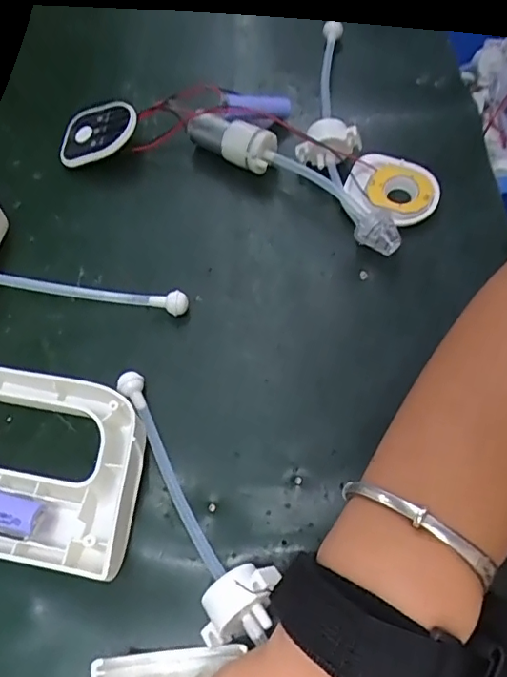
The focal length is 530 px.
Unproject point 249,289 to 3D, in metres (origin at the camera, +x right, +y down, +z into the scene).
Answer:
(-0.003, -0.030, 0.325)

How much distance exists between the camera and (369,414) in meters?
0.283

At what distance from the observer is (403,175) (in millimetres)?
338

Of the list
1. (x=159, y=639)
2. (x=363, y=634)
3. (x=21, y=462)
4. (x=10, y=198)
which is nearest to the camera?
(x=363, y=634)

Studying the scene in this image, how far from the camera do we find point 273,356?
1.001 ft

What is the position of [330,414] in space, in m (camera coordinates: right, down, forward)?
(0.041, 0.040, 0.285)

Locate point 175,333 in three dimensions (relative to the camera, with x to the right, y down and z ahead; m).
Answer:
(-0.046, -0.003, 0.313)

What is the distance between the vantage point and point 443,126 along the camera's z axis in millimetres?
416

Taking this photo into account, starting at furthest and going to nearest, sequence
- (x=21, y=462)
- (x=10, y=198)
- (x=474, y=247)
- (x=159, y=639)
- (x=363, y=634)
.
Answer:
(x=10, y=198)
(x=474, y=247)
(x=21, y=462)
(x=159, y=639)
(x=363, y=634)

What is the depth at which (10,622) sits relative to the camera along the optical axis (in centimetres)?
24.9

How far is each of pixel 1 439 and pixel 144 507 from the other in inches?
3.66

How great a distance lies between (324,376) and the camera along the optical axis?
296 mm

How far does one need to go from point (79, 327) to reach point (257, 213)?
0.133 meters

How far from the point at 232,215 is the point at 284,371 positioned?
0.116 metres

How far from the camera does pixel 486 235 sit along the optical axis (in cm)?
32.6

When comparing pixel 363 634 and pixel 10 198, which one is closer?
pixel 363 634

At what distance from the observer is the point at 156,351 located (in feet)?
0.998

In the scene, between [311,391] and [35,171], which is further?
[35,171]

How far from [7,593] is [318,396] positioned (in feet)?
0.594

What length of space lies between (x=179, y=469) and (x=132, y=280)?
0.124 m

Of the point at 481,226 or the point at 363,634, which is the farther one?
the point at 481,226

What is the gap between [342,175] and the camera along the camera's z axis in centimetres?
33.9

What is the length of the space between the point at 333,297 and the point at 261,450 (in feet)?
0.328
